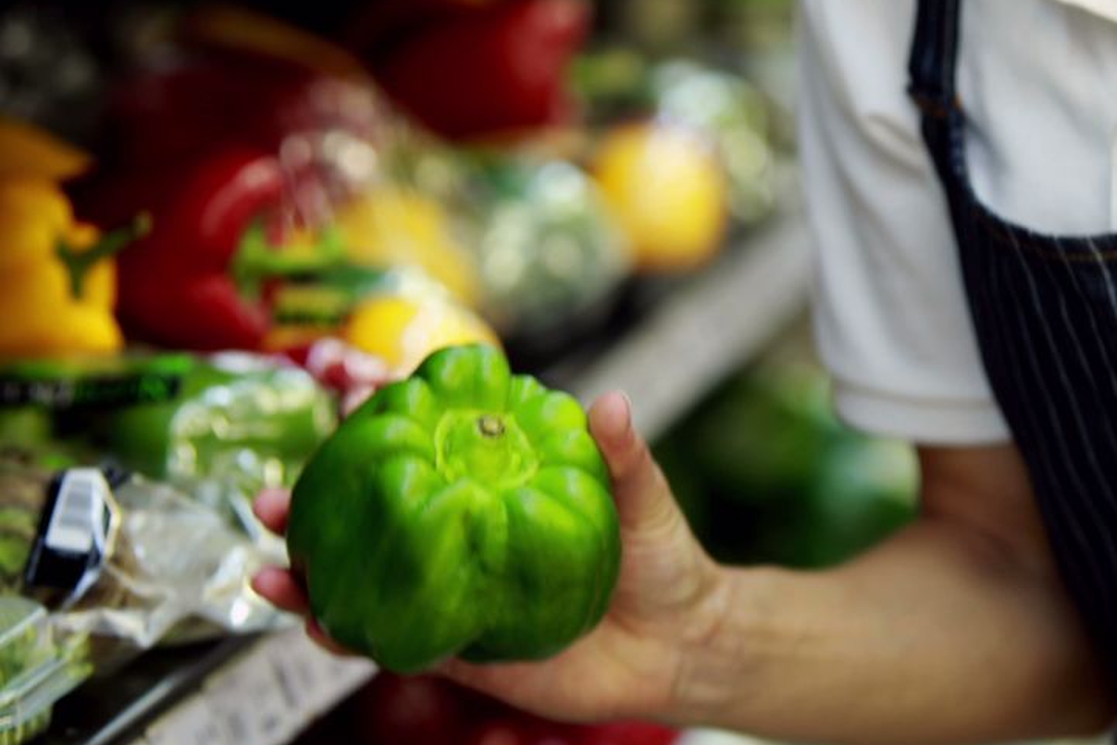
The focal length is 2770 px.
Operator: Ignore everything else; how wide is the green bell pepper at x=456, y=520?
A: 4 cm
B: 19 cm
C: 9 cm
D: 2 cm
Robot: C
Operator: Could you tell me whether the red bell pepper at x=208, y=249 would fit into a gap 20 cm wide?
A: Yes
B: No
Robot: A
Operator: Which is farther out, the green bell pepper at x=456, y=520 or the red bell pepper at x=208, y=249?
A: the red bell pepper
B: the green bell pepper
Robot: A
